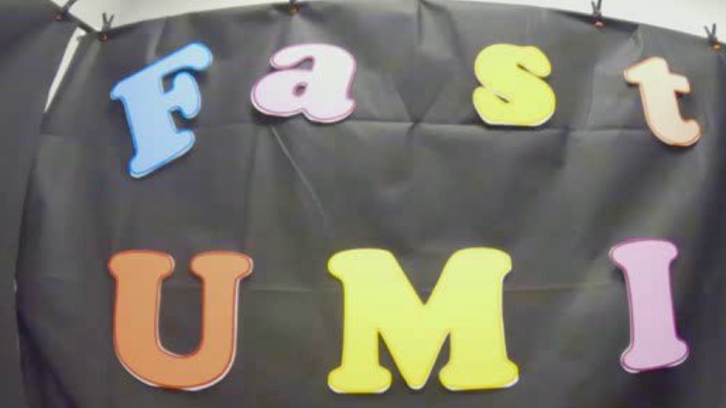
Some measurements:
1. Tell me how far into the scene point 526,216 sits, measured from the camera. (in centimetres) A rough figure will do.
81 cm
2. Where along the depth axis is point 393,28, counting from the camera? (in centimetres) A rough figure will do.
102 cm
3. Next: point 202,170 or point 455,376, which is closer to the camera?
point 455,376
